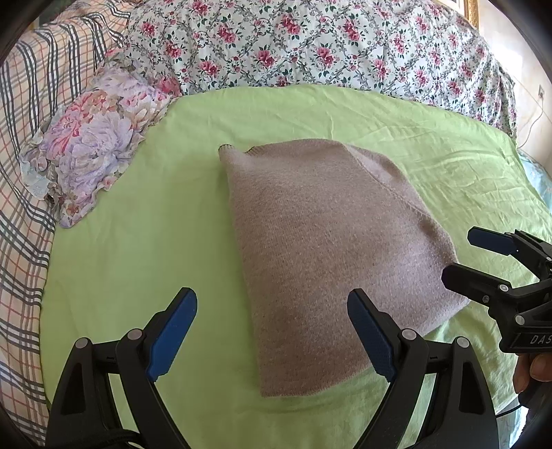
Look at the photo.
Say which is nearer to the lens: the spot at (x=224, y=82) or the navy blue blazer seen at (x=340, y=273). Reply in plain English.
There isn't a navy blue blazer in this view.
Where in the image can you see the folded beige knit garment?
(x=324, y=249)
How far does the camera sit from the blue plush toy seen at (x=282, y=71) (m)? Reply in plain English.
I'd need a view that shows the blue plush toy, and this one doesn't.
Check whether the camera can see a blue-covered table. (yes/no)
no
